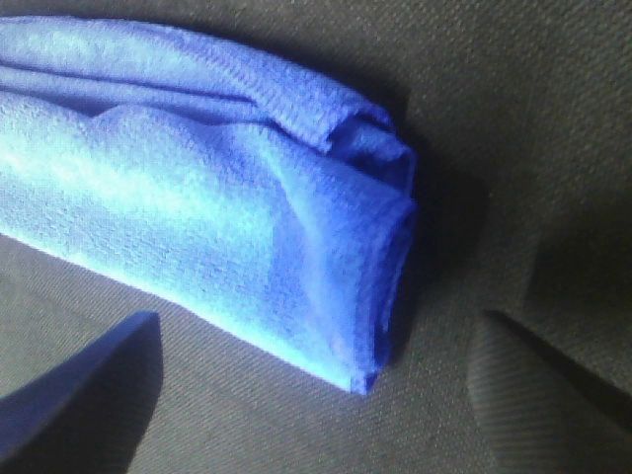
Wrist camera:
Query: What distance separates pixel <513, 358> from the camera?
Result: 99 mm.
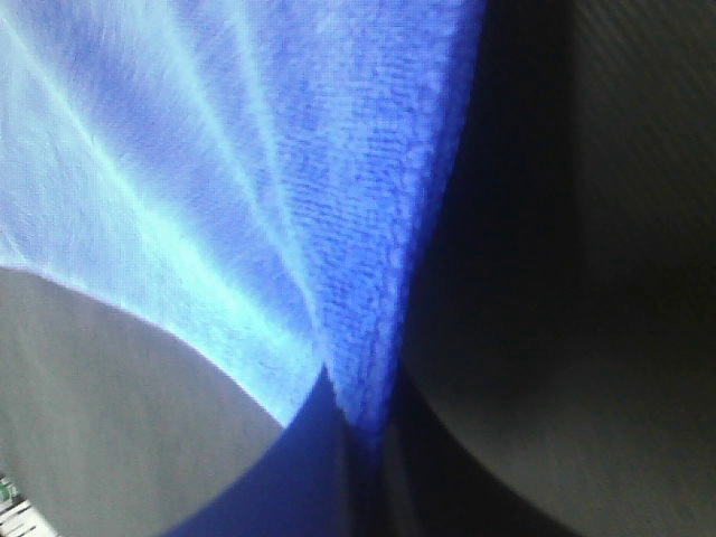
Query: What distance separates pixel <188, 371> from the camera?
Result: 205 mm.
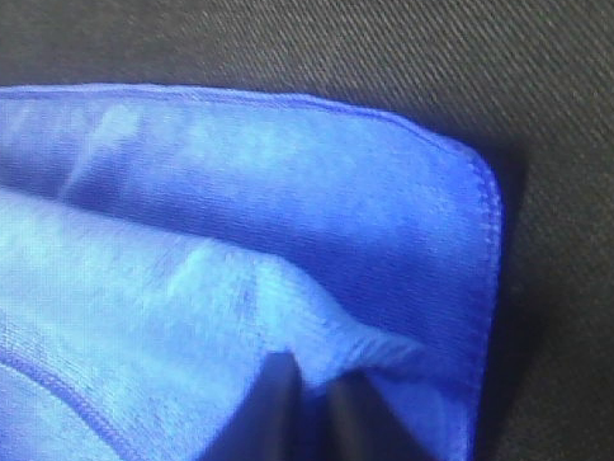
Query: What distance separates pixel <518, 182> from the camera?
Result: 138 mm.
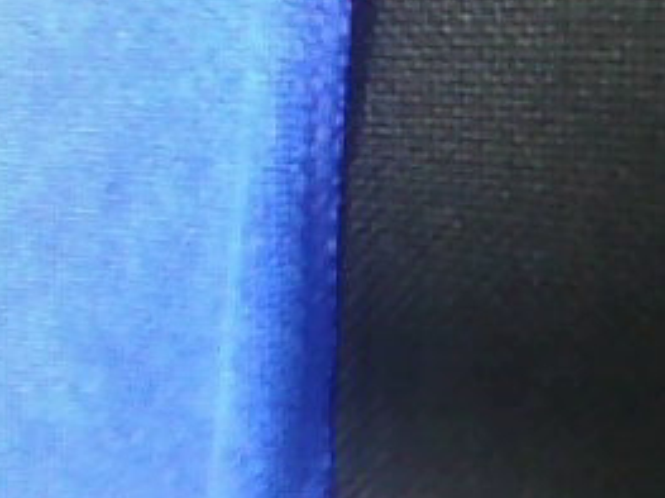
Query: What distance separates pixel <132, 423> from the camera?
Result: 178 mm.
